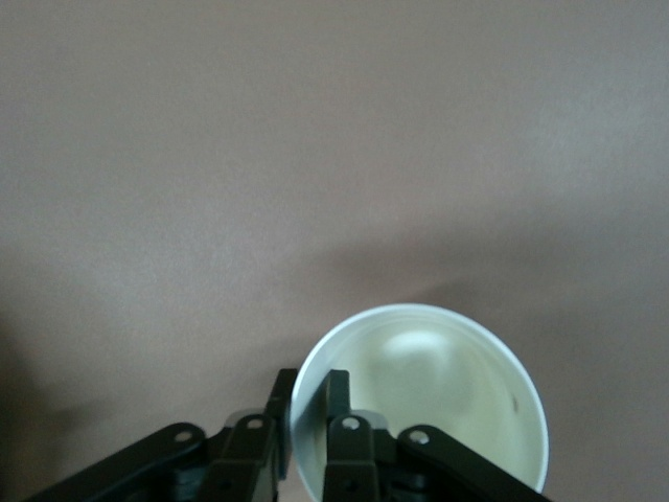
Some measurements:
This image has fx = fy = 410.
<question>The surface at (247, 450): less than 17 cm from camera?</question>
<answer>Yes</answer>
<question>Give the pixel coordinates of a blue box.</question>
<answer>Not visible</answer>
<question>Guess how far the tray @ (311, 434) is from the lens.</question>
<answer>Not in view</answer>
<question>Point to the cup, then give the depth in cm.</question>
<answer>(439, 388), 18.9 cm</answer>
